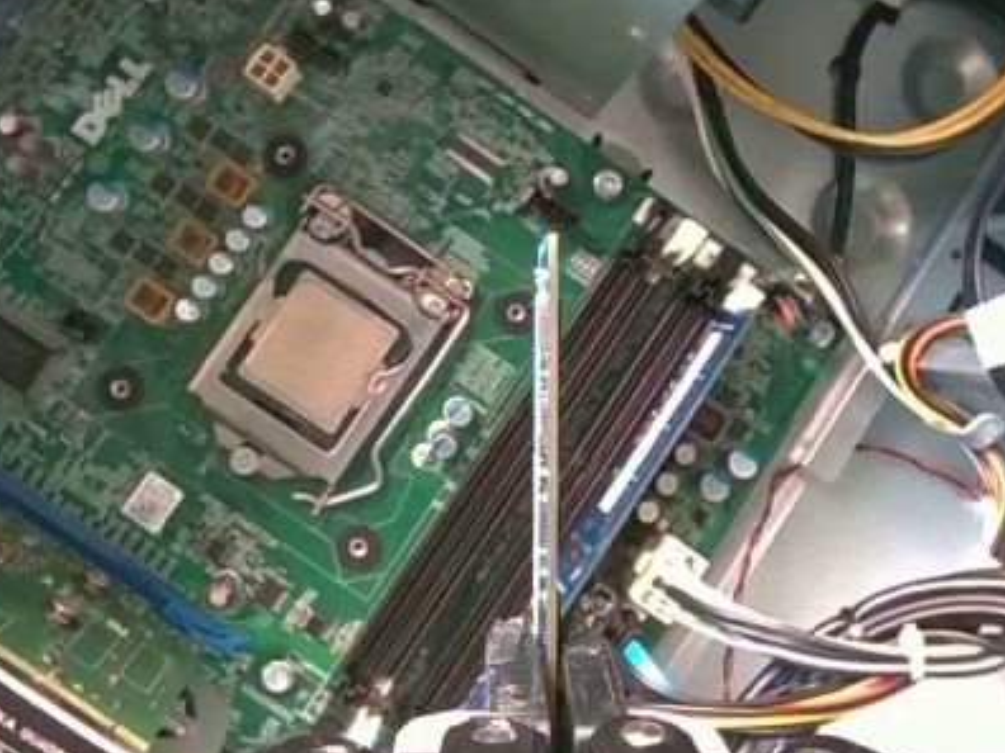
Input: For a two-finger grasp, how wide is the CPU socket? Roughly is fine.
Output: 51 millimetres
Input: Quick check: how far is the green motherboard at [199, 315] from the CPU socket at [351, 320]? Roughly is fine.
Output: 39 millimetres
